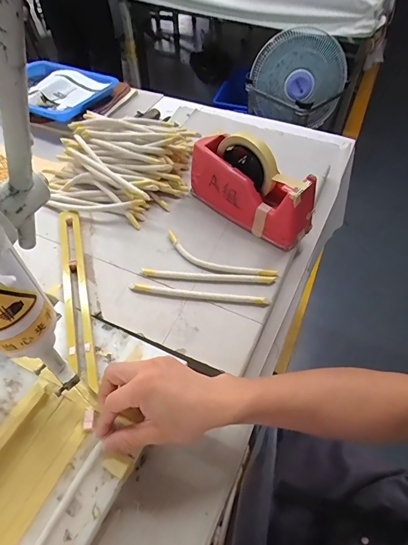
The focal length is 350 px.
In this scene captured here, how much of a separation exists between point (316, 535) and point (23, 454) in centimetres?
40.0

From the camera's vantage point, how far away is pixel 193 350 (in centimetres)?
43.4

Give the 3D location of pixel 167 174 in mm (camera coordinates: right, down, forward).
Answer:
(-61, -163, 586)

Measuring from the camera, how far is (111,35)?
66.30 inches

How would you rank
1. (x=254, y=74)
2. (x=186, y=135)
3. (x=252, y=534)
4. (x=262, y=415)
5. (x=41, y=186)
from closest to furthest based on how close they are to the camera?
1. (x=41, y=186)
2. (x=262, y=415)
3. (x=252, y=534)
4. (x=186, y=135)
5. (x=254, y=74)

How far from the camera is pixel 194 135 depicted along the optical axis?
24.45 inches

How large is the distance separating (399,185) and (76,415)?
108.0cm

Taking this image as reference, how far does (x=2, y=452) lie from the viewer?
1.199 ft

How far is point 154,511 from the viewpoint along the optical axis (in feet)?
1.281

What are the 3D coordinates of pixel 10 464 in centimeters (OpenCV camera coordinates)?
(-19.6, 19.5, 35.8)

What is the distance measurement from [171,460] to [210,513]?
7.0 centimetres

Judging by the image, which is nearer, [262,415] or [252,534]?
[262,415]

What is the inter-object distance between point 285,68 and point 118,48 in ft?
2.803

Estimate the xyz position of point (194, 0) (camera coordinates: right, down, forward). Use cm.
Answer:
(-4.2, -124.8, 162.5)

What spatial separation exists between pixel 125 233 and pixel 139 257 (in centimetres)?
5.8

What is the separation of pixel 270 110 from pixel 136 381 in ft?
4.890

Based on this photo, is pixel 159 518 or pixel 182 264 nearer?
pixel 159 518

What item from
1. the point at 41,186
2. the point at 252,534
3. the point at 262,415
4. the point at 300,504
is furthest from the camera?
the point at 300,504

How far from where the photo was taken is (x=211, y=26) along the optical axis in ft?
7.707

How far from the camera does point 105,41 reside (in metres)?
1.707

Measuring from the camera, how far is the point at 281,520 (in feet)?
1.762

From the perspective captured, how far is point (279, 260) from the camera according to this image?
0.518 metres

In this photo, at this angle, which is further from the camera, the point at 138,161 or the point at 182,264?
the point at 138,161
